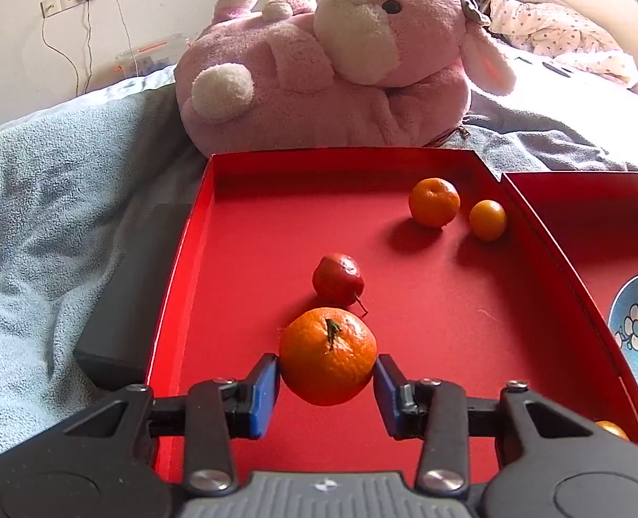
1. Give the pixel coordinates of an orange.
(327, 357)
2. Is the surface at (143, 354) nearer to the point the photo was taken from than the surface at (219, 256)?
yes
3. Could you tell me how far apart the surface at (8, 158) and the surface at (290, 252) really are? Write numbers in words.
thirty-one centimetres
